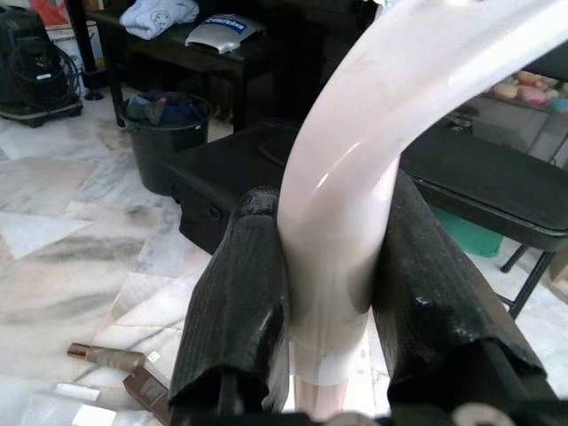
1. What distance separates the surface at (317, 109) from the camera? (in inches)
It's 2.4 inches away.
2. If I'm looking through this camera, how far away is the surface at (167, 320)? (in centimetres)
The camera is 85.3 centimetres from the surface at (167, 320).
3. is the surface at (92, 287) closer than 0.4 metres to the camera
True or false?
False.
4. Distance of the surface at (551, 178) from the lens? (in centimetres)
83.6 centimetres.
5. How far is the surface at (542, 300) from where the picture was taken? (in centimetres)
Approximately 106.4 centimetres.
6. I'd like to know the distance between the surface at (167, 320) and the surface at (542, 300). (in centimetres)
My estimate is 106.5 centimetres.
